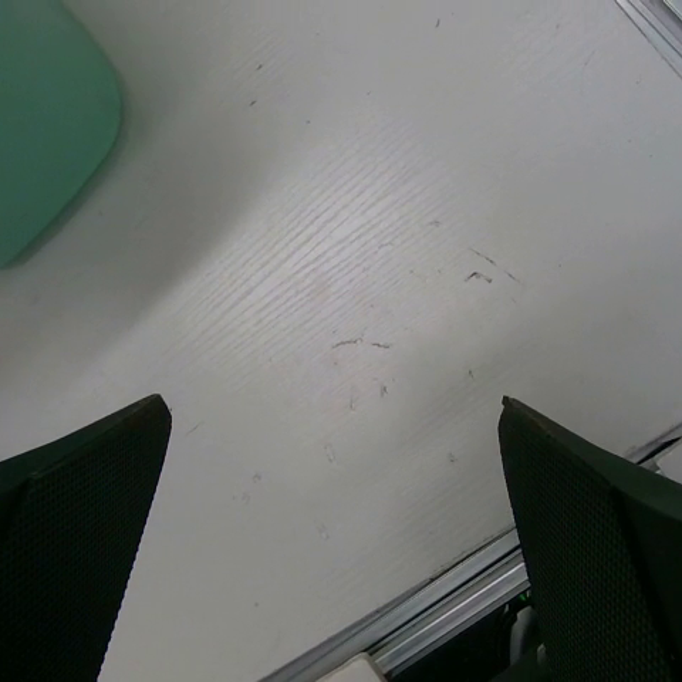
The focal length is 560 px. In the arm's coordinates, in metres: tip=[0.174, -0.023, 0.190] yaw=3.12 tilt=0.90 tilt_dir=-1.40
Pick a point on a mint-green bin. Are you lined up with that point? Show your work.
Mint-green bin: pixel (12, 103)
Spot straight below the gripper: (417, 374)
Gap right in the image ≈ -0.198 m
Gap up in the image ≈ 0.140 m
Image right, in the arm's axes = (cos(yaw), sin(yaw)) = (cos(3.12), sin(3.12)) = (-1.000, 0.022)
Image up, in the arm's axes = (-sin(yaw), cos(yaw)) = (-0.022, -1.000)
Move = gap right × image right + gap up × image up = -0.198 × (-1.000, 0.022) + 0.140 × (-0.022, -1.000) = (0.195, -0.144) m
Target = tip + move = (0.174, -0.023) + (0.195, -0.144) = (0.369, -0.167) m
Length of the move = √(0.195² + (-0.144)²) = 0.242 m
Lined up (within 0.02 m)? 0.242 ≥ 0.02, so no
